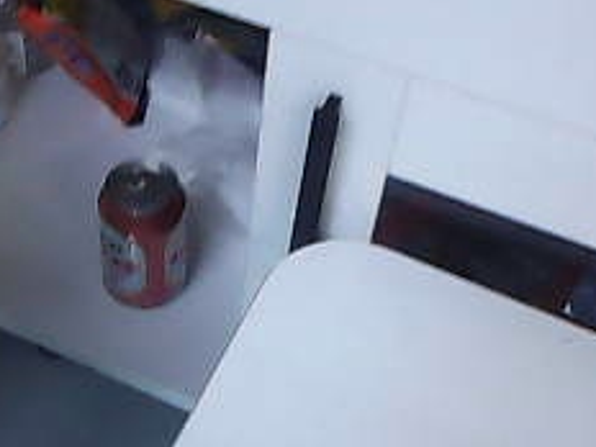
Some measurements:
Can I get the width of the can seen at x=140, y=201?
I'd say 6.3 cm.
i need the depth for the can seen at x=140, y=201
Around 87.8 cm.
